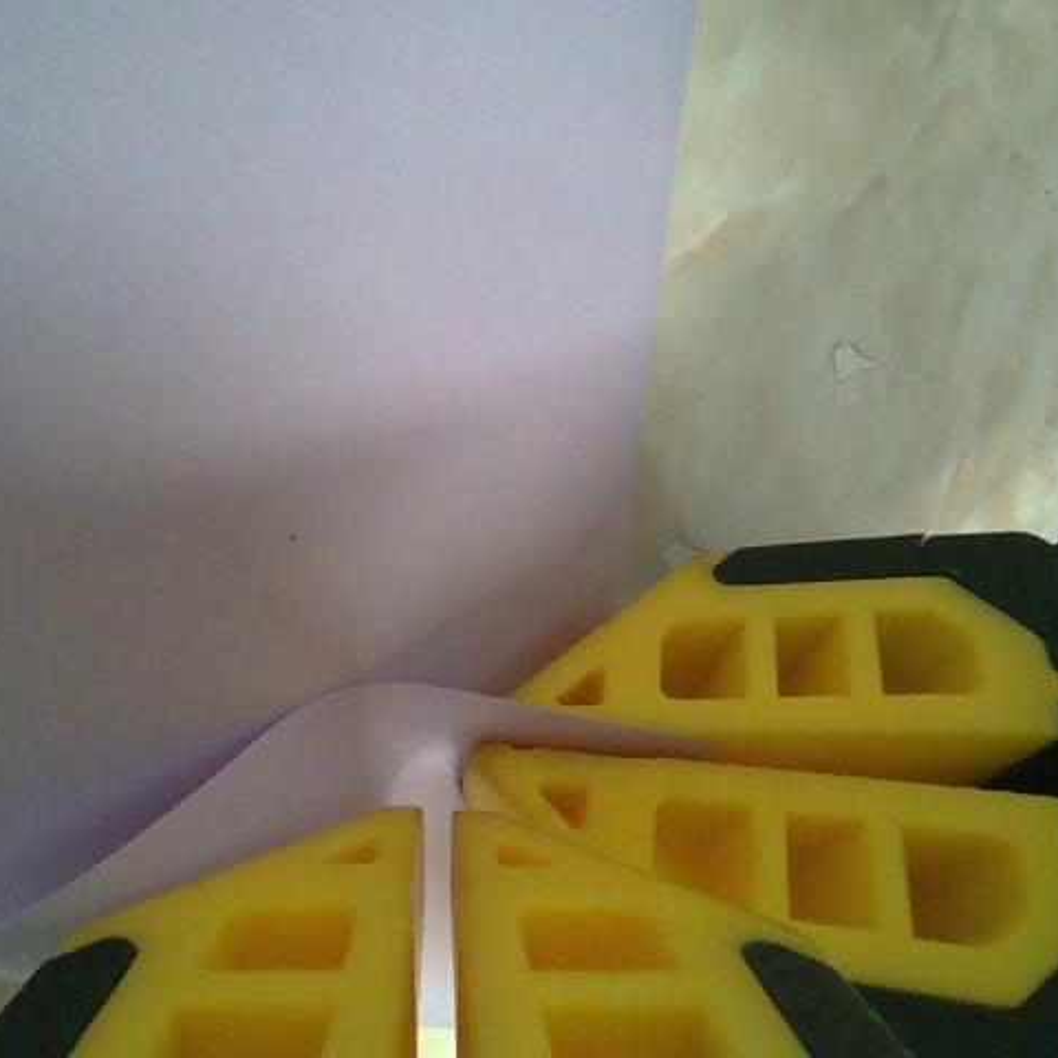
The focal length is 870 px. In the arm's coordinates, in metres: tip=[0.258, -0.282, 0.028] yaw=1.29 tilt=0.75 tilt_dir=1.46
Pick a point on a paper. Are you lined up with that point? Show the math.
Paper: at (360, 750)
Spot straight below the gripper: (375, 806)
Gap right in the image ≈ -0.002 m
Gap up in the image ≈ 0.008 m
Image right, in the arm's axes = (cos(yaw), sin(yaw)) = (cos(1.29), sin(1.29)) = (0.277, 0.961)
Image up, in the arm's axes = (-sin(yaw), cos(yaw)) = (-0.961, 0.277)
Move = gap right · image right + gap up · image up = -0.002 · (0.277, 0.961) + 0.008 · (-0.961, 0.277) = (-0.008, 0.000) m
New position = tip + move = (0.258, -0.282) + (-0.008, 0.000) = (0.250, -0.282) m
Length of the move = √((-0.008)² + 0.000²) = 0.008 m
Lined up (within 0.02 m)? 0.008 < 0.02, so yes
